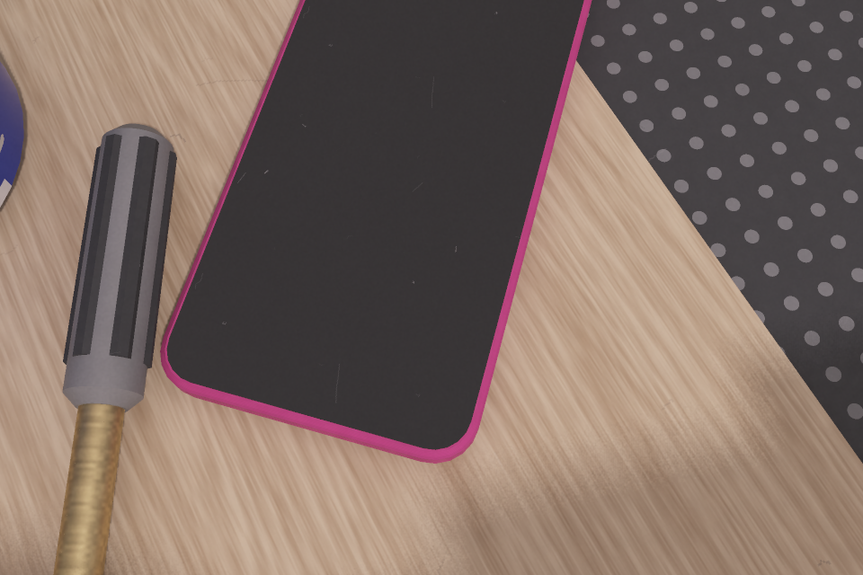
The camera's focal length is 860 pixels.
dist the spot at pixel x=123, y=219 to the screwdriver located at x=112, y=327, in metres? 0.026 meters
dist the spot at pixel x=408, y=218 to the spot at pixel x=488, y=287, in metres? 0.026 meters
dist the spot at pixel x=520, y=531 to the spot at pixel x=535, y=484, in metres? 0.011 meters
